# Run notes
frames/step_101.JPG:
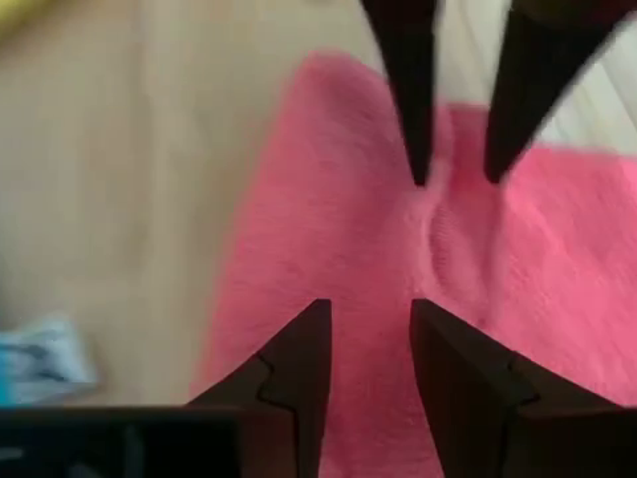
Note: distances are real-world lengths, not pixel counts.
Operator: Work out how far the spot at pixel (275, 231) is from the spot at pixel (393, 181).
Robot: 52 mm
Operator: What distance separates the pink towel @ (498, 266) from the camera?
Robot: 171 mm
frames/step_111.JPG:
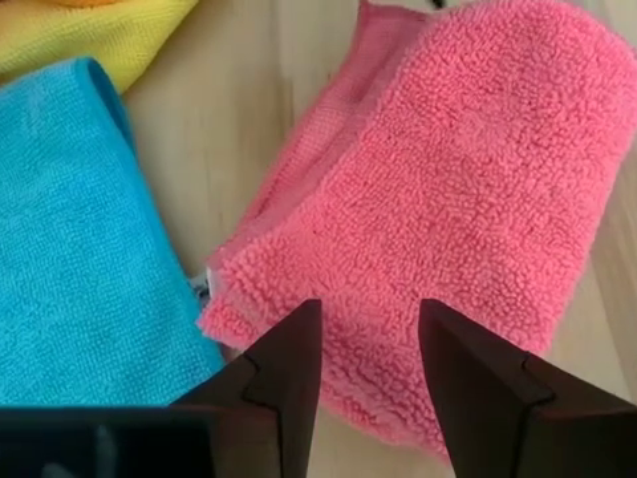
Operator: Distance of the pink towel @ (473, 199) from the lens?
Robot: 129 mm
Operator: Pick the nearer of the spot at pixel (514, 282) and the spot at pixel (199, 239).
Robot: the spot at pixel (514, 282)
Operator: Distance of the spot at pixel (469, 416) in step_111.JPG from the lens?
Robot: 76 mm
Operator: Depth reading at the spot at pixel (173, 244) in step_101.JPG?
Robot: 149 mm
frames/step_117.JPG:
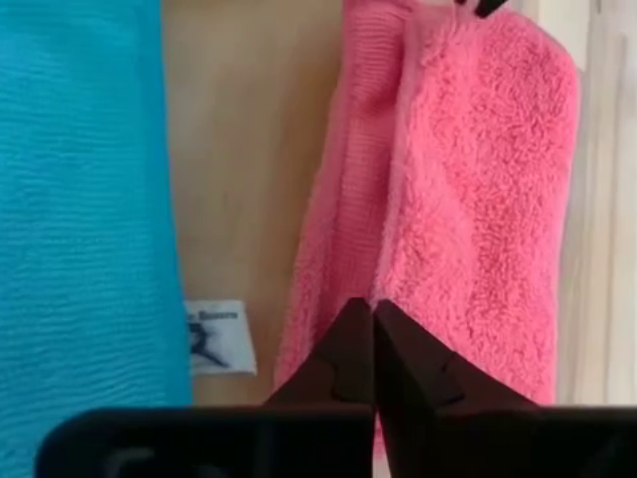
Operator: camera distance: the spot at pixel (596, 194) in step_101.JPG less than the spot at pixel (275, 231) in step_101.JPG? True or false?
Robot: false
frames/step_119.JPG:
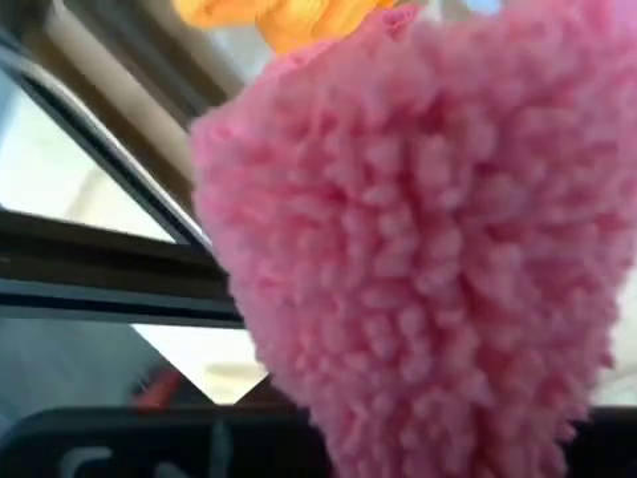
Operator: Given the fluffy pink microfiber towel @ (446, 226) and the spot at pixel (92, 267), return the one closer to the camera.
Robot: the fluffy pink microfiber towel @ (446, 226)
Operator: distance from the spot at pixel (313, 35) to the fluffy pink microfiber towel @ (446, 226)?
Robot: 124 mm
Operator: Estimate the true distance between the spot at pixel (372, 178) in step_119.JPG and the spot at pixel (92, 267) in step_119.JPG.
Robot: 99 mm
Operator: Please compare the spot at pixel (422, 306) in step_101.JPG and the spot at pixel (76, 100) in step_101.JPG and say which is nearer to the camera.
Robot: the spot at pixel (422, 306) in step_101.JPG
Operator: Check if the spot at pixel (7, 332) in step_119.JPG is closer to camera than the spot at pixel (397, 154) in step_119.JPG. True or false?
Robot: false
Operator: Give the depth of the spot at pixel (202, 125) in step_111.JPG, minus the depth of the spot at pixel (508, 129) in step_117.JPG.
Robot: 37 mm
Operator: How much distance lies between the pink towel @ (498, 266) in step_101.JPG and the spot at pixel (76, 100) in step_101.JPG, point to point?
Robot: 174 mm
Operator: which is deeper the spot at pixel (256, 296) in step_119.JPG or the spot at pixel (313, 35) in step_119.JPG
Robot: the spot at pixel (313, 35) in step_119.JPG
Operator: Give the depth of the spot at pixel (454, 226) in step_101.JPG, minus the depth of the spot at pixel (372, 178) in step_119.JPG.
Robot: 118 mm
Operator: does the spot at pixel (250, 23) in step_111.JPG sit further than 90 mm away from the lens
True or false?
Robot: true
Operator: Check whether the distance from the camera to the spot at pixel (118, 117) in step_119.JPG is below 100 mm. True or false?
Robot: false
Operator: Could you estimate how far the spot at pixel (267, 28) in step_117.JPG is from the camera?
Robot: 147 mm
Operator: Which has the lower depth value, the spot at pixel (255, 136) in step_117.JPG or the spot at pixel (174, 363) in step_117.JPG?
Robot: the spot at pixel (174, 363) in step_117.JPG
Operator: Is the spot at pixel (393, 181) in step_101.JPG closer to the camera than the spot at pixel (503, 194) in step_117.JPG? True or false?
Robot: false
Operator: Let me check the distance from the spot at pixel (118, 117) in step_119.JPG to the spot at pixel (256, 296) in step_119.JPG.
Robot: 198 mm
